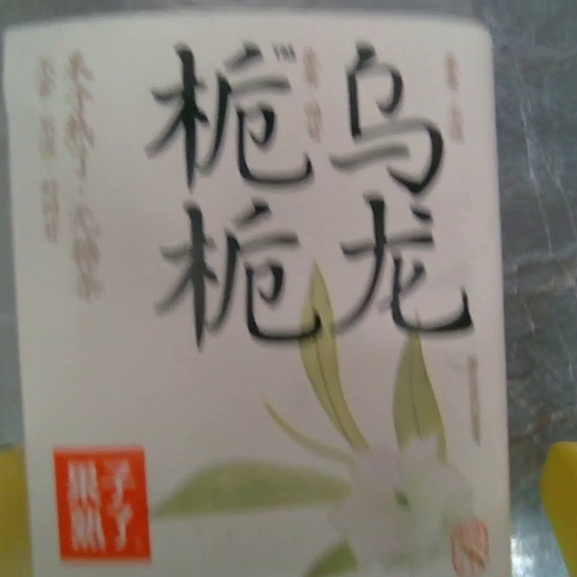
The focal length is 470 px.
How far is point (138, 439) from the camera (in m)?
0.053
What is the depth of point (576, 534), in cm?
8.4
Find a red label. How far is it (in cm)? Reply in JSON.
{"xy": [102, 495], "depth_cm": 5.3}
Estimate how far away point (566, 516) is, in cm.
8.6
